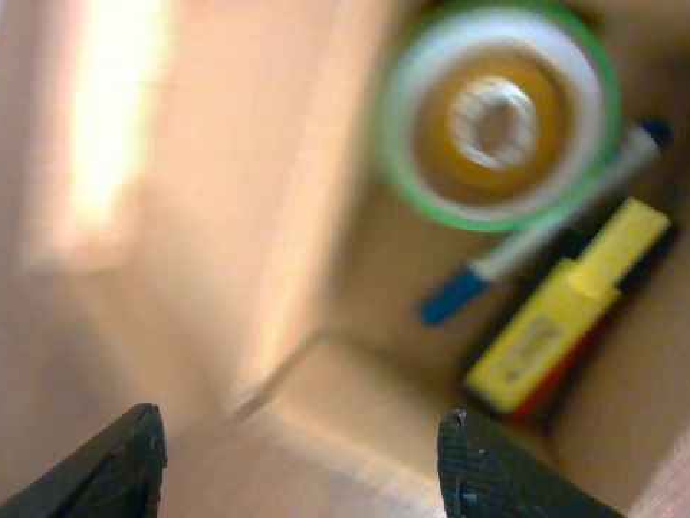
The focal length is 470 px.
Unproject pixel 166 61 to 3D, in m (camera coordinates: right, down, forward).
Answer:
(-0.093, -0.103, 0.235)

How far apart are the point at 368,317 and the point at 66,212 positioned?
176 millimetres

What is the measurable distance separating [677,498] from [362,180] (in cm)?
23.4

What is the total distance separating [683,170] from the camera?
21.7 centimetres

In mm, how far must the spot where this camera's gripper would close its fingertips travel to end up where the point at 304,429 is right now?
96

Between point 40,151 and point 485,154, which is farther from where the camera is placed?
point 40,151

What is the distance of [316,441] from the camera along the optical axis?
183mm

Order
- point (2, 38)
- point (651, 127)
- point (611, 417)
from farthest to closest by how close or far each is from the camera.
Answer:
point (2, 38)
point (651, 127)
point (611, 417)

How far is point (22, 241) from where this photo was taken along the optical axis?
13.09 inches

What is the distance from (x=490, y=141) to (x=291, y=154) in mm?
106

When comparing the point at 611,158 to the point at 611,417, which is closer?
the point at 611,417

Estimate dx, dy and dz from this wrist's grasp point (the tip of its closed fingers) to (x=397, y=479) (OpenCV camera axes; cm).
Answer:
(2.8, 5.0, 8.4)

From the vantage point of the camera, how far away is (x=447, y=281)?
255 millimetres

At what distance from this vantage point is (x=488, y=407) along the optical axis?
0.778ft

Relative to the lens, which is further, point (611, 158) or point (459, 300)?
point (459, 300)

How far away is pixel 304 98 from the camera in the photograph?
173 millimetres

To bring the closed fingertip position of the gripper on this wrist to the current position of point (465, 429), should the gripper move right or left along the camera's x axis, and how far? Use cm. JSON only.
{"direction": "right", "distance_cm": 3.0}

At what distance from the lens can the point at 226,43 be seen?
20.2 cm

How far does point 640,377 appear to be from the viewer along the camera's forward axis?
0.183 meters

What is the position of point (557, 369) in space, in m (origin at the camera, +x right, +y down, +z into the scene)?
(0.098, 0.051, 0.224)

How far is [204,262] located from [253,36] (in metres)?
0.100

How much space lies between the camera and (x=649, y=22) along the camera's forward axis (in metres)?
0.210

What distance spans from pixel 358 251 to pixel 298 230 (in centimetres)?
9.6

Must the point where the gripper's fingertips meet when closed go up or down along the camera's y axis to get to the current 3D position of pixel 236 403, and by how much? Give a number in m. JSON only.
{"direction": "down", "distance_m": 0.026}

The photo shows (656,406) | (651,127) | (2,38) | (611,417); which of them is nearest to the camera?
(656,406)

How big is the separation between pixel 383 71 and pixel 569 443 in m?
0.184

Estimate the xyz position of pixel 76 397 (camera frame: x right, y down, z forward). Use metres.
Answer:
(-0.209, 0.108, 0.346)
